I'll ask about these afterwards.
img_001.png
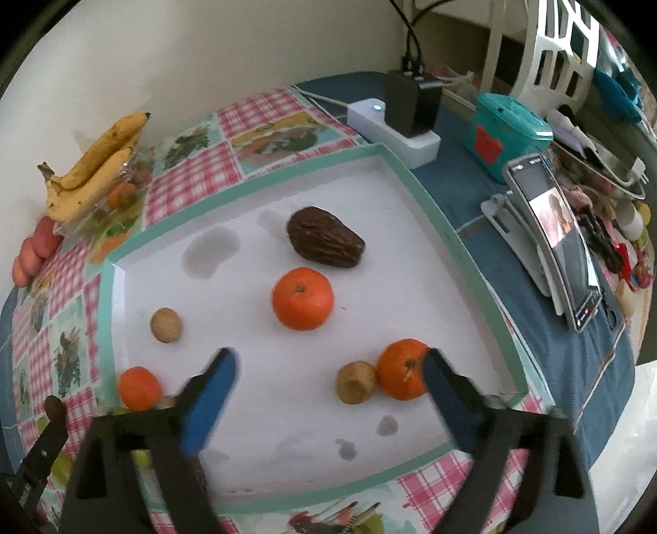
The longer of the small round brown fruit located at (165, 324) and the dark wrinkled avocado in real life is the dark wrinkled avocado.
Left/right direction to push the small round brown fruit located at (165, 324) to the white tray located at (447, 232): right.
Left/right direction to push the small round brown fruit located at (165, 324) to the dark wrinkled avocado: right.
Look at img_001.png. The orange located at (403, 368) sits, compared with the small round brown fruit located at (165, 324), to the right in the photo.
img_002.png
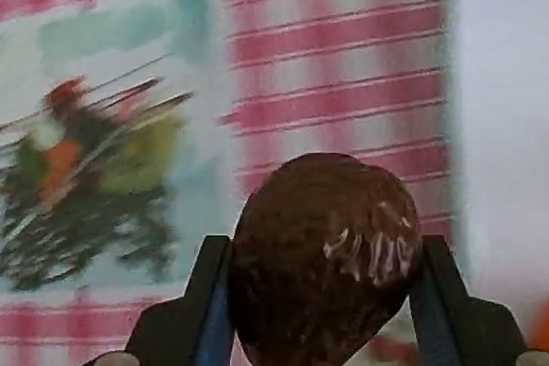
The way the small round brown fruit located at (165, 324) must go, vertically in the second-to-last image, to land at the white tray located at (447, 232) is up.
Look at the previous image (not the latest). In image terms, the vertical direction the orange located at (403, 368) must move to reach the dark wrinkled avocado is up.
